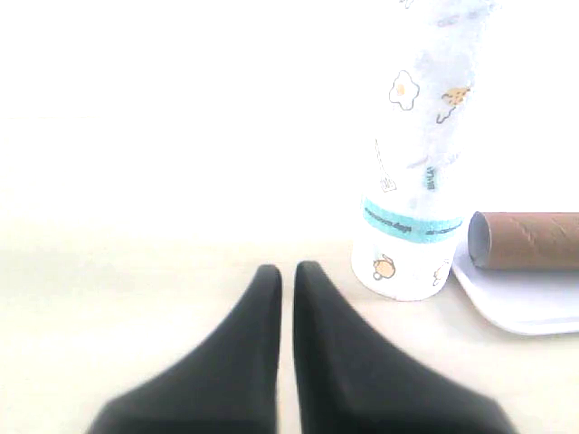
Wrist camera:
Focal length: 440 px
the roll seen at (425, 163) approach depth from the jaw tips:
188 millimeters
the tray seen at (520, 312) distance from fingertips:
300 millimeters
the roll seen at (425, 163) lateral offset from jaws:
Right by 91 millimeters
